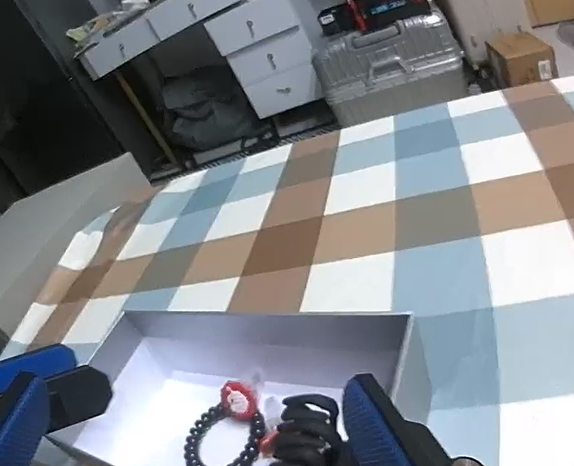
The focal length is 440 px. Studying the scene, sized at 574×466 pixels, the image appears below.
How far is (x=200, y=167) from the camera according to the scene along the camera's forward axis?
1960mm

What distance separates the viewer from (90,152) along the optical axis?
2001 mm

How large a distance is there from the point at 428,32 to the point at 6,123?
6.932 ft

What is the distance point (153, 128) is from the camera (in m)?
2.023

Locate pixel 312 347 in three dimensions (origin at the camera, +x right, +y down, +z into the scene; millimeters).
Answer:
(14, 55, 210)

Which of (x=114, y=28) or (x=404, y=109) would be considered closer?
(x=404, y=109)

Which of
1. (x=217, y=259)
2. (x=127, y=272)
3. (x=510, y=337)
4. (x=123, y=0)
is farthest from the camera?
(x=123, y=0)

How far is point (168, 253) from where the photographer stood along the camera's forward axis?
0.438 metres

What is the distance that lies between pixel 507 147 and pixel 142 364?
337 millimetres

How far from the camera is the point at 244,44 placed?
1.564 metres

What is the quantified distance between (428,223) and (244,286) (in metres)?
0.149

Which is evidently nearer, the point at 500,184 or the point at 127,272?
the point at 500,184

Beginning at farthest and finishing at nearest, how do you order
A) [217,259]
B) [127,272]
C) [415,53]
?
[415,53] → [127,272] → [217,259]

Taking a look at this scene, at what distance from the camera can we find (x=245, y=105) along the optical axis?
73.71 inches

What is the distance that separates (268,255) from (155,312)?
0.136 meters

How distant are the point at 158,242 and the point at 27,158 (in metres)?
2.174

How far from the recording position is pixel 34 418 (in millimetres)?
90

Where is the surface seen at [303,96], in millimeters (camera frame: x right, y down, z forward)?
(79, -536, 1679)

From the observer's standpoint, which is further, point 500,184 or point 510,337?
point 500,184

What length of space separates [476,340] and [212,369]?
0.530 ft

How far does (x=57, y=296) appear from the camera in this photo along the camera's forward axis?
1.541 feet

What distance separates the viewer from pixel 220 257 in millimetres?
390

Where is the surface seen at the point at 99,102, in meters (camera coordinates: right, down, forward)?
(-0.855, -0.630, 1.857)
